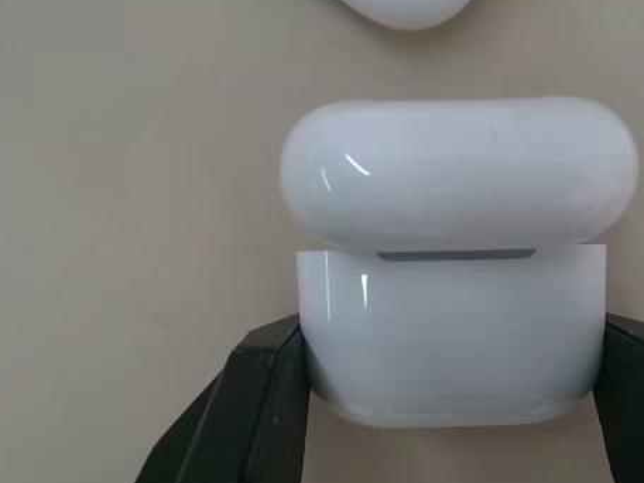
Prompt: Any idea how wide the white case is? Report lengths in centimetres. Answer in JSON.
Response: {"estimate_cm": 4.7}

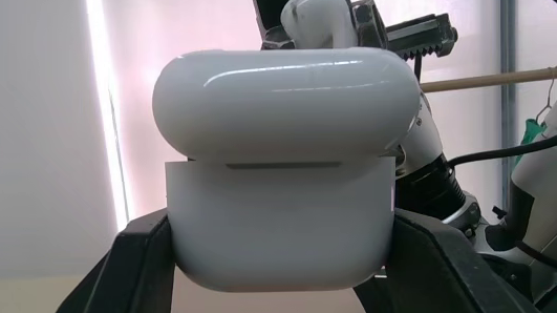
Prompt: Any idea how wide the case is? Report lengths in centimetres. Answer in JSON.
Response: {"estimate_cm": 4.9}

